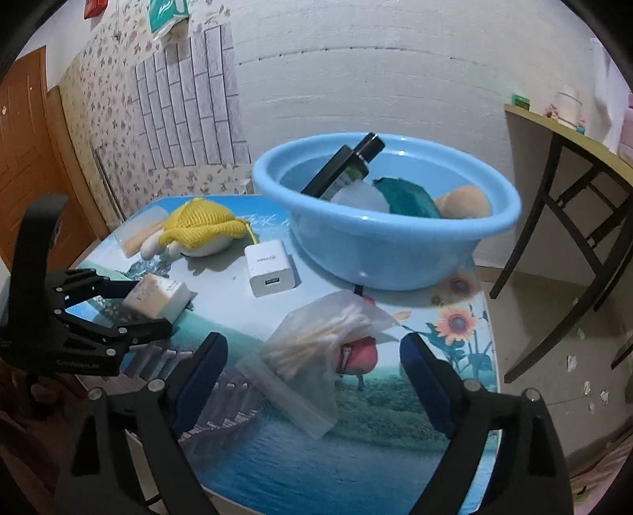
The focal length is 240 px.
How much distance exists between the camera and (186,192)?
1046 mm

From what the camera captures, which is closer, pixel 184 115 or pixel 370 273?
pixel 370 273

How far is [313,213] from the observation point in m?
0.132

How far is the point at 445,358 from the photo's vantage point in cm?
15.2

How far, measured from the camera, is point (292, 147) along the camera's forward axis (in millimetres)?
259

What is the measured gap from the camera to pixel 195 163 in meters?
0.917

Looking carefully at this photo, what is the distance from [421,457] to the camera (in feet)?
0.334

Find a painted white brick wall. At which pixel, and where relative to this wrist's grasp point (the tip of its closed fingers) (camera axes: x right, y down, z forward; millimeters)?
(376, 79), offset (185, -594, 417)

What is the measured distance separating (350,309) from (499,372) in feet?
2.781

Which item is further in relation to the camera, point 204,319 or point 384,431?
point 204,319

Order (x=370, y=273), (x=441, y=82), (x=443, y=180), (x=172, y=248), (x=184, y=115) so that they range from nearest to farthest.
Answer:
(x=370, y=273) < (x=172, y=248) < (x=443, y=180) < (x=441, y=82) < (x=184, y=115)

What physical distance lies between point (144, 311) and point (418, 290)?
249mm

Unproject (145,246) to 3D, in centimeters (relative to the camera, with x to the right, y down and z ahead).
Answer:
(-18.9, -2.3, 22.4)

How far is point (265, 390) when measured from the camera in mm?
147

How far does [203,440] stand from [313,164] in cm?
30.2

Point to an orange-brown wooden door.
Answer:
(28,131)

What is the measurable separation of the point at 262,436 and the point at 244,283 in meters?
0.140

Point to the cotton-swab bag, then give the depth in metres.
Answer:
(317,349), 0.145 metres

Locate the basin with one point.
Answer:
(396,246)

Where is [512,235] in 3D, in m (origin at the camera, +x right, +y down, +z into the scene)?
(0.790, -0.126, 0.717)

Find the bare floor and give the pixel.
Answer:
(554,317)

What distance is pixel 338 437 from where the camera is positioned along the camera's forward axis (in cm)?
12.0
